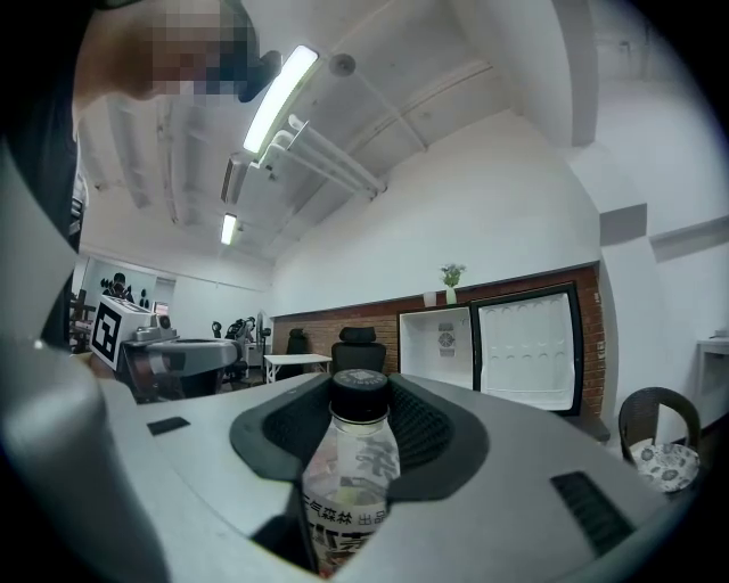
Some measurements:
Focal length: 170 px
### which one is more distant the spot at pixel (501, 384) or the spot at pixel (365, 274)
The spot at pixel (365, 274)

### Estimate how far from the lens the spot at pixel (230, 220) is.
250cm

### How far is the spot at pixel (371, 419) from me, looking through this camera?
9cm

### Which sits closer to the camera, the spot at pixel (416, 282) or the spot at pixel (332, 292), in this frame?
The spot at pixel (416, 282)

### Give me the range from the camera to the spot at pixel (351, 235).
230cm

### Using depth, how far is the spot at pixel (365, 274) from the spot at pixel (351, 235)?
69cm

